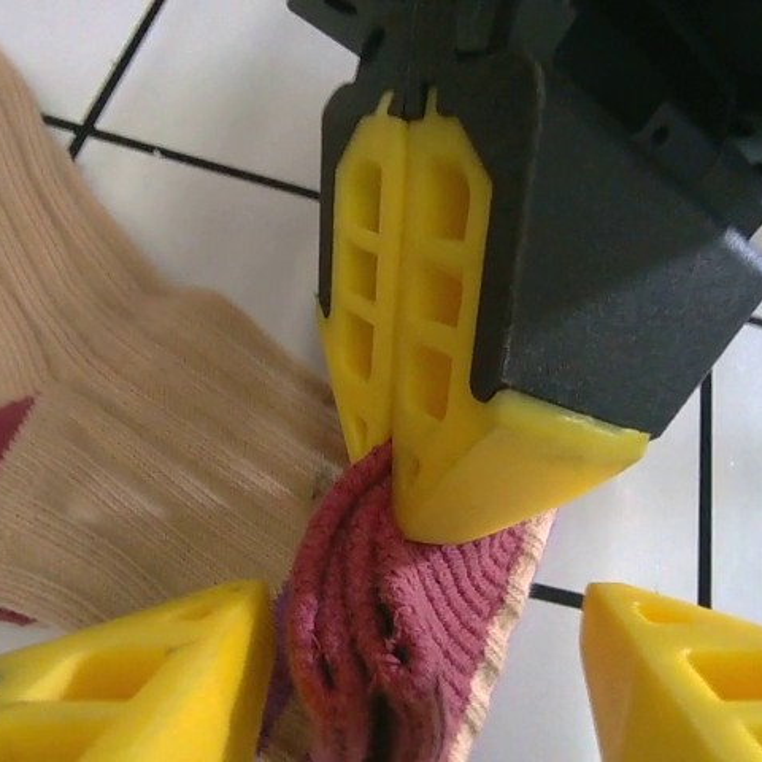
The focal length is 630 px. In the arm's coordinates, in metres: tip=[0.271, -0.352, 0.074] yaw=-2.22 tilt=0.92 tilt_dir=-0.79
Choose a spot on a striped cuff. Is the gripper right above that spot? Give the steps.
Striped cuff: pixel (389, 619)
Where the gripper would land: (427, 613)
Gap right in the image ~ -0.006 m
Gap up in the image ~ -0.002 m
Image right, in the arm's axes = (cos(yaw), sin(yaw)) = (cos(-2.22), sin(-2.22)) = (-0.605, -0.797)
Image up, in the arm's axes = (-sin(yaw), cos(yaw)) = (0.797, -0.605)
Move = gap right * image right + gap up * image up = -0.006 * (-0.605, -0.797) + (-0.002) * (0.797, -0.605) = (0.002, 0.006) m
Goal = tip + move = (0.271, -0.352) + (0.002, 0.006) = (0.273, -0.346) m
Length of the move = sqrt(0.002**2 + 0.006**2) = 0.006 m
Lined up (within 0.02 m)? 0.006 < 0.02, so yes
